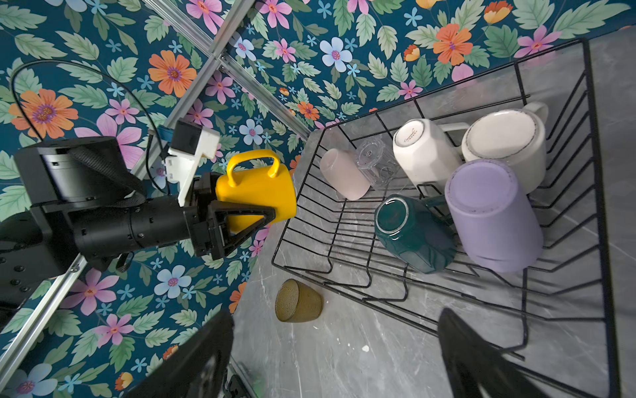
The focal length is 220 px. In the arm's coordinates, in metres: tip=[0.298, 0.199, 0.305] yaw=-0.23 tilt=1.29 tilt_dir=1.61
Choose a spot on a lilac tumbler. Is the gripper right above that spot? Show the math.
Lilac tumbler: pixel (500, 232)
Where the gripper would land: (497, 375)
Error right in the image ≈ 0.070 m
Error up in the image ≈ 0.092 m
Image right, in the arm's axes = (cos(yaw), sin(yaw)) = (cos(-0.23), sin(-0.23)) = (0.974, -0.228)
Image up, in the arm's axes = (-sin(yaw), cos(yaw)) = (0.228, 0.974)
Move = error right · image right + error up · image up = 0.070 · (0.974, -0.228) + 0.092 · (0.228, 0.974) = (0.089, 0.074) m
Goal = tip + move = (0.298, 0.199) + (0.089, 0.074) = (0.387, 0.273) m
Distance to move = √(0.089² + 0.074²) = 0.116 m
Lined up (within 0.02 m)? 0.116 ≥ 0.02, so no
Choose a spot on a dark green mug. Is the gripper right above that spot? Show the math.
Dark green mug: pixel (414, 234)
Where the gripper would land: (497, 375)
Error right in the image ≈ -0.007 m
Error up in the image ≈ 0.119 m
Image right, in the arm's axes = (cos(yaw), sin(yaw)) = (cos(-0.23), sin(-0.23)) = (0.974, -0.228)
Image up, in the arm's axes = (-sin(yaw), cos(yaw)) = (0.228, 0.974)
Move = error right · image right + error up · image up = -0.007 · (0.974, -0.228) + 0.119 · (0.228, 0.974) = (0.020, 0.118) m
Goal = tip + move = (0.298, 0.199) + (0.020, 0.118) = (0.318, 0.317) m
Distance to move = √(0.020² + 0.118²) = 0.120 m
Lined up (within 0.02 m)? 0.120 ≥ 0.02, so no
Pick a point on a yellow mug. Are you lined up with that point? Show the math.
Yellow mug: pixel (263, 185)
Where the gripper would land: (497, 375)
Error right in the image ≈ -0.142 m
Error up in the image ≈ 0.179 m
Image right, in the arm's axes = (cos(yaw), sin(yaw)) = (cos(-0.23), sin(-0.23)) = (0.974, -0.228)
Image up, in the arm's axes = (-sin(yaw), cos(yaw)) = (0.228, 0.974)
Move = error right · image right + error up · image up = -0.142 · (0.974, -0.228) + 0.179 · (0.228, 0.974) = (-0.097, 0.207) m
Goal = tip + move = (0.298, 0.199) + (-0.097, 0.207) = (0.201, 0.406) m
Distance to move = √((-0.097)² + 0.207²) = 0.229 m
Lined up (within 0.02 m)? 0.229 ≥ 0.02, so no
